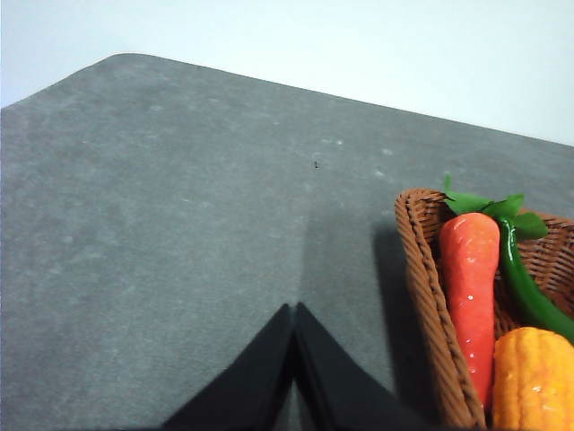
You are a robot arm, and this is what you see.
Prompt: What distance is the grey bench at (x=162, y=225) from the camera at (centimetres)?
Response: 33 centimetres

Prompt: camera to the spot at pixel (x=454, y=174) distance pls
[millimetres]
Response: 536 millimetres

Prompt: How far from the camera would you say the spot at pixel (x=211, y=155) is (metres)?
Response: 0.45 metres

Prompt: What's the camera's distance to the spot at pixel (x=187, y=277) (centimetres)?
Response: 29 centimetres

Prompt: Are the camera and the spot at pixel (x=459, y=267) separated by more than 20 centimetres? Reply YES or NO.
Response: YES

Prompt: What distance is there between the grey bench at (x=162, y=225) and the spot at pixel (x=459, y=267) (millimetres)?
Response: 229 millimetres

